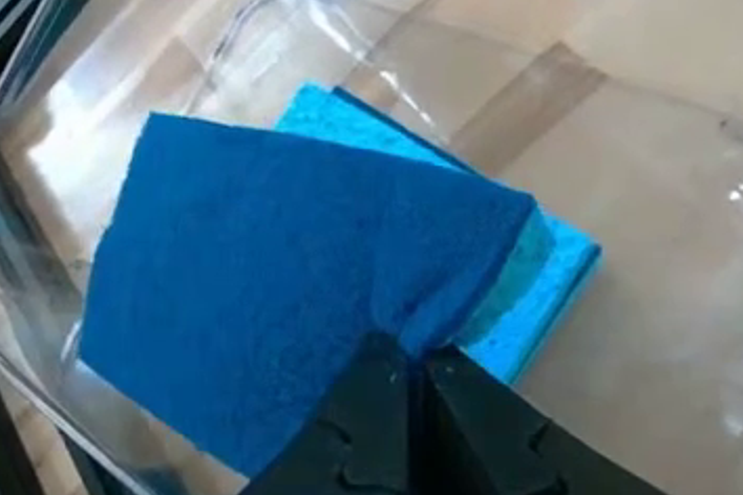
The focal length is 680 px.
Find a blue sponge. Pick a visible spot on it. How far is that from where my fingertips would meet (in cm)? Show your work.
Where the fingertips would meet: at (419, 367), depth ≈ 11.0 cm
Blue sponge: at (278, 292), depth ≈ 14.8 cm
Ahead = object depth − fingertip depth = 14.8 − 11.0 = 3.8 cm
Right of the fingertips ≈ -2.7 cm
Down from the fingertips ≈ -0.9 cm
Straight-line distance = √(ahead² + right² + down²) = √(3.8² + (-2.7)² + (-0.9)²) = 4.7 cm
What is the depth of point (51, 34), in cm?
33.7
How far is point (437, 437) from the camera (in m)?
0.083
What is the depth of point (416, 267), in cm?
13.1
